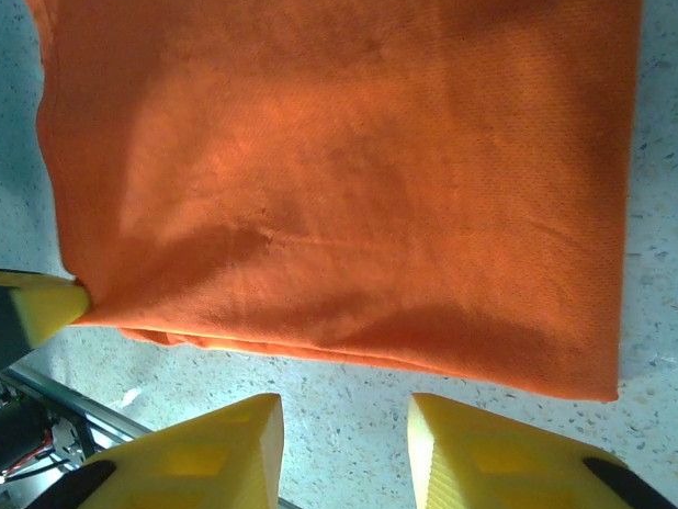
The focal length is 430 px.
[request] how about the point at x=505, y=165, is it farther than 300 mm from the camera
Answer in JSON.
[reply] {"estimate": false}
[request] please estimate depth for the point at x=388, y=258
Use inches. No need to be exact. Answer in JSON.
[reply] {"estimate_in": 7}
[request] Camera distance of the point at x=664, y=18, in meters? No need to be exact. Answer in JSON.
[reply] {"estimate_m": 0.11}
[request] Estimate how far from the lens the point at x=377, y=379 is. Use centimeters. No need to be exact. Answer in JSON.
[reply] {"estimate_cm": 21}
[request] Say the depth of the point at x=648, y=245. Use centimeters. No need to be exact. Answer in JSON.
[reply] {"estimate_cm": 13}
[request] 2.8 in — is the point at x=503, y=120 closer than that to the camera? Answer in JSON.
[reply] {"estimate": false}
